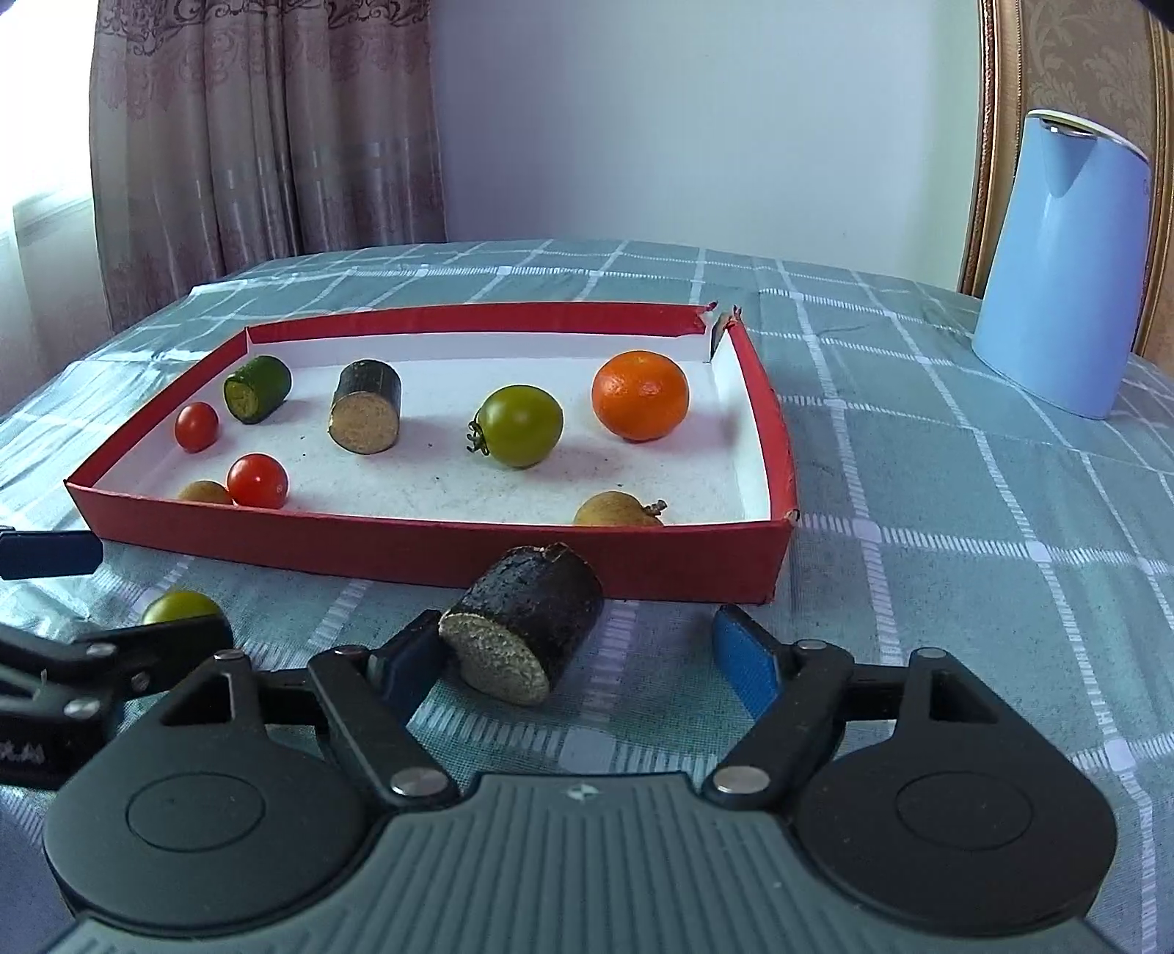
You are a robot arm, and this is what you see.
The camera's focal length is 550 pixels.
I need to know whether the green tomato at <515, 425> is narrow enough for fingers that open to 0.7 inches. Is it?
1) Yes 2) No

2) No

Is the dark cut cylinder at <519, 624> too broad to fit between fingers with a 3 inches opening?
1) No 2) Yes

1) No

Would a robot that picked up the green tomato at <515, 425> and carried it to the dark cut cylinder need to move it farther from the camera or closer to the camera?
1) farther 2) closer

2) closer

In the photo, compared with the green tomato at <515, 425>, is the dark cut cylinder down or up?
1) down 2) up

1) down

